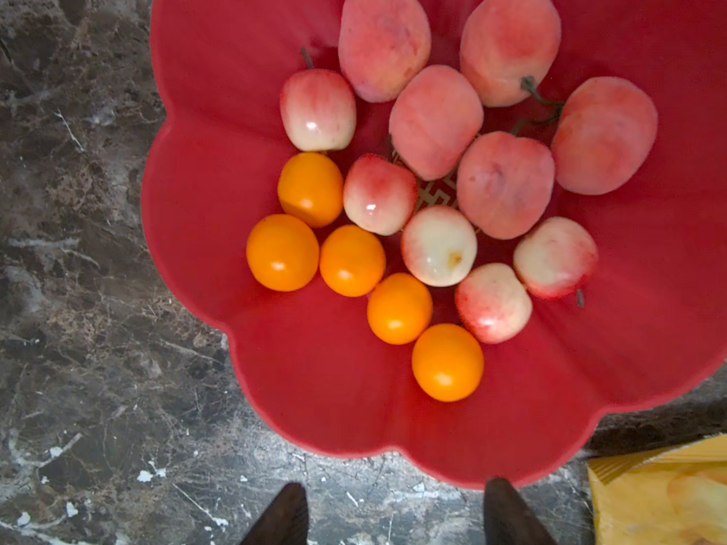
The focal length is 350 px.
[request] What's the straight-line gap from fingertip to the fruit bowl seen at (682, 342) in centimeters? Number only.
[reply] 13.0
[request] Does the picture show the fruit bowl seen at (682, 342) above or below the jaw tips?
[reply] above
